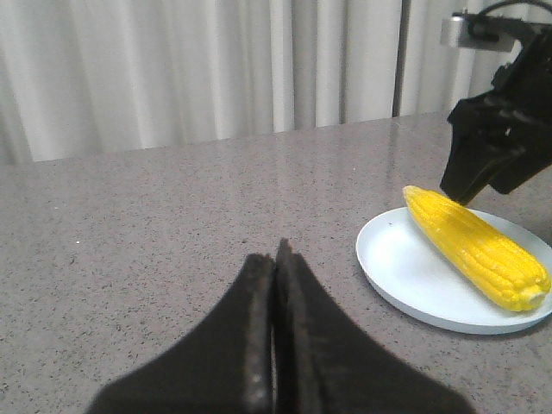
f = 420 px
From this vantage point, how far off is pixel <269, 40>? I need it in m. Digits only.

0.730

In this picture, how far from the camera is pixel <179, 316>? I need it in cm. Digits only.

37.0

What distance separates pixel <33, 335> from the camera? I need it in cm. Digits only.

35.8

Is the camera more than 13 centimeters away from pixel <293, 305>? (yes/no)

no

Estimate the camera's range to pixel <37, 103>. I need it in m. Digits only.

0.660

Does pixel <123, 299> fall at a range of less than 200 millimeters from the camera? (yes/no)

no

